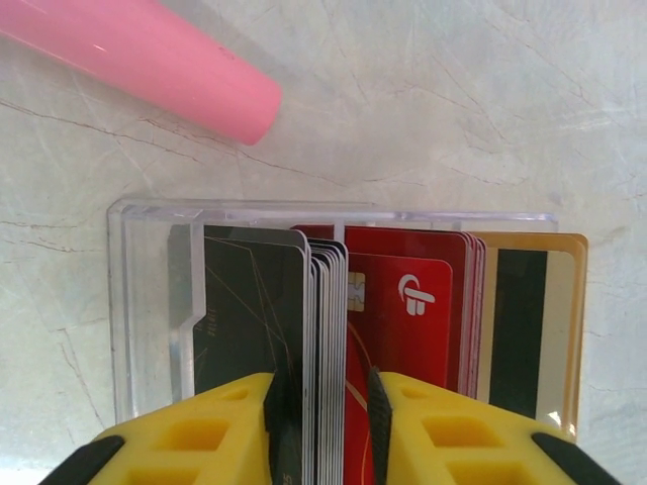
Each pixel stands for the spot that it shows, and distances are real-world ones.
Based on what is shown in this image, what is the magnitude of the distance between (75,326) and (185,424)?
0.226ft

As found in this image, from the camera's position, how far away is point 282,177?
0.469ft

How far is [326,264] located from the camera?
3.29 inches

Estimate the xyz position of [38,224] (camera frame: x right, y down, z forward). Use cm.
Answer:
(-7.9, -0.5, 11.1)

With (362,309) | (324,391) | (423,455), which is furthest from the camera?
(362,309)

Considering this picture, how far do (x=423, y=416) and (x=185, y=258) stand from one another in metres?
0.091

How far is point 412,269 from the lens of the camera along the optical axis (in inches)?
4.04

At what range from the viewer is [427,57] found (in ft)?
0.549

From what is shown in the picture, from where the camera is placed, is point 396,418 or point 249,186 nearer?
point 396,418

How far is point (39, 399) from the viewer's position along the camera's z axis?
11.5 centimetres

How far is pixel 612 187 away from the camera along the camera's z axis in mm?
240

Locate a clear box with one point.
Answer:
(152,303)

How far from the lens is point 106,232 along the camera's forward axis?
119 mm

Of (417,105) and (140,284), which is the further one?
(417,105)

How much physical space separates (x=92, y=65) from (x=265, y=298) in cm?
7.3

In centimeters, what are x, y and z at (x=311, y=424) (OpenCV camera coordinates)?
(-0.1, 3.9, 8.5)

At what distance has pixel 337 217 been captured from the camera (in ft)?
0.508

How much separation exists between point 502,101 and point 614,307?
0.164 metres

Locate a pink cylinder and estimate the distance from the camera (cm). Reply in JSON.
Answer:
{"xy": [152, 61], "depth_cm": 10.0}
